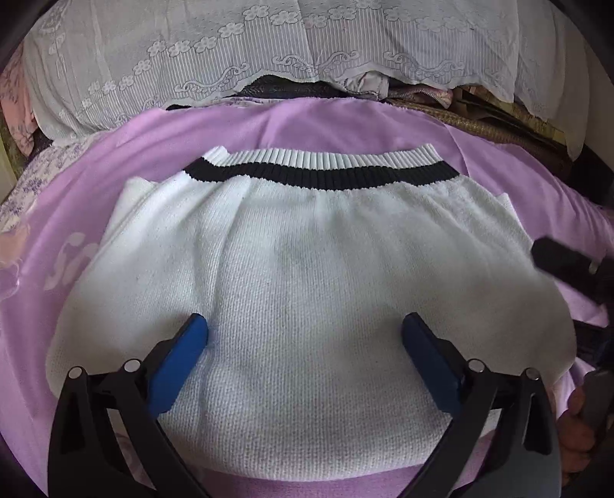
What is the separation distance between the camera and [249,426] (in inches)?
3.01

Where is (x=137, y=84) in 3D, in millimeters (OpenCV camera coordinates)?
(-406, -404, 346)

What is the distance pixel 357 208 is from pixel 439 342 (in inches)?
4.63

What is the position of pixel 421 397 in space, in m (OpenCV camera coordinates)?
(0.054, 0.068, 0.084)

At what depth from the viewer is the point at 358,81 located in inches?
15.12

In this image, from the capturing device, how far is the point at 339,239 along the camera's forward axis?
14.9 centimetres

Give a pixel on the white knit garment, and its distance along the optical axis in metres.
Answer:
(307,276), 0.128 metres

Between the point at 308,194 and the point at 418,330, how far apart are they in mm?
129

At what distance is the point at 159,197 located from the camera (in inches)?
6.55

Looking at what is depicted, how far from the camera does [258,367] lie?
9.4 centimetres

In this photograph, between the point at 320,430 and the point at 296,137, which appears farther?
the point at 296,137

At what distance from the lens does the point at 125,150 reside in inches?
9.27

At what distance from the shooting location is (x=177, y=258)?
13.6cm

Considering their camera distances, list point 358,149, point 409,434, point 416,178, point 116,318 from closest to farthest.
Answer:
point 409,434
point 116,318
point 416,178
point 358,149

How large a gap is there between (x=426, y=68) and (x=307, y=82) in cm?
25.2

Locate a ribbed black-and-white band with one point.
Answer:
(322, 170)

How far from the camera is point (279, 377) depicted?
0.092m

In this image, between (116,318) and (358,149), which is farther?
(358,149)
